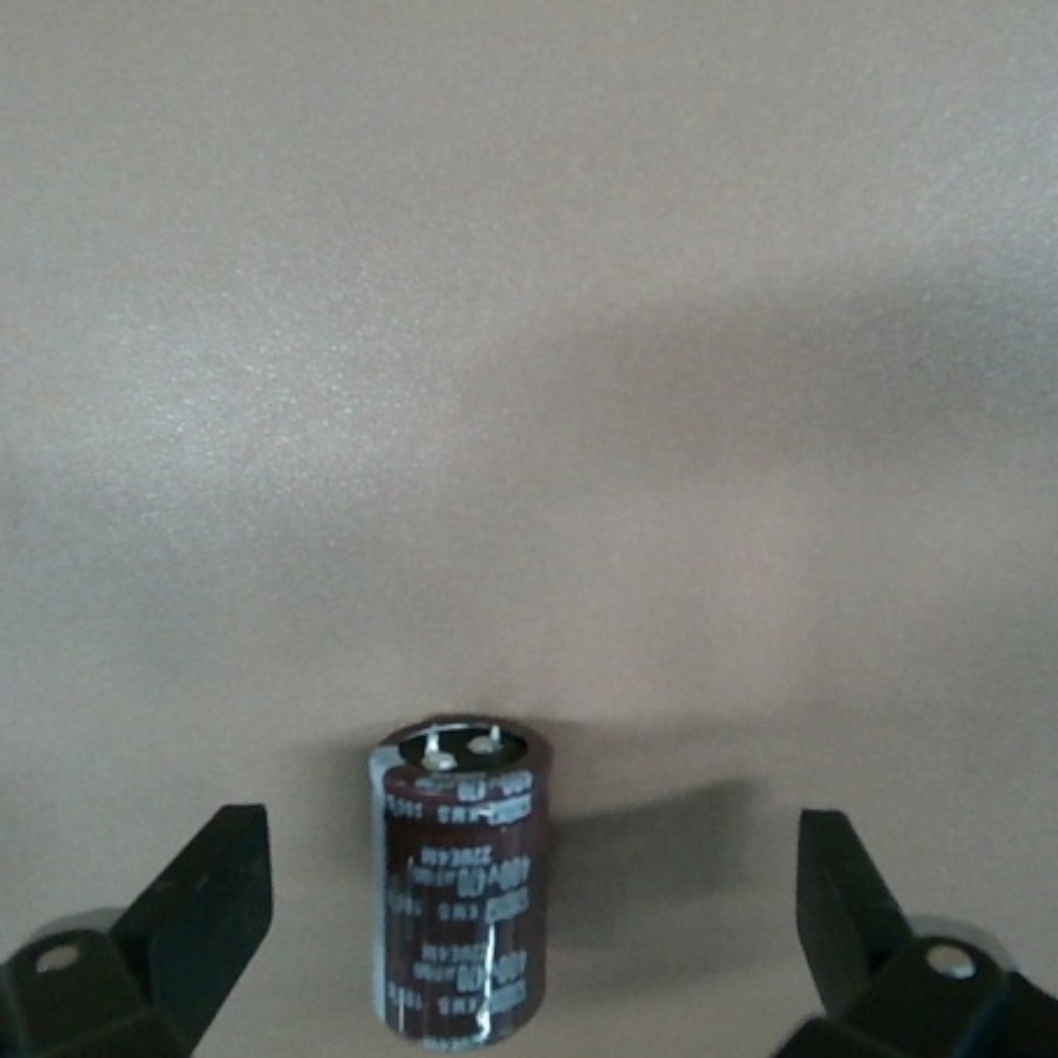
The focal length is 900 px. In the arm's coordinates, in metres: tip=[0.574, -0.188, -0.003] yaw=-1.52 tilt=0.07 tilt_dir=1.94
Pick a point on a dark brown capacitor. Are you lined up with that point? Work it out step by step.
Dark brown capacitor: pixel (465, 892)
Going straight down, the gripper lands at: (533, 858)
Error right in the image ≈ -0.008 m
Error up in the image ≈ 0.007 m, after correcting for the viewing angle (in raw pixels, the point is below the landing spot)
Image right, in the arm's axes = (cos(yaw), sin(yaw)) = (cos(-1.52), sin(-1.52)) = (0.051, -0.999)
Image up, in the arm's axes = (-sin(yaw), cos(yaw)) = (0.999, 0.051)
Move = error right × image right + error up × image up = -0.008 × (0.051, -0.999) + 0.007 × (0.999, 0.051) = (0.007, 0.008) m
New position = tip + move = (0.574, -0.188) + (0.007, 0.008) = (0.581, -0.180) m
Length of the move = √(0.007² + 0.008²) = 0.011 m
Lined up (within 0.02 m)? 0.011 < 0.02, so yes
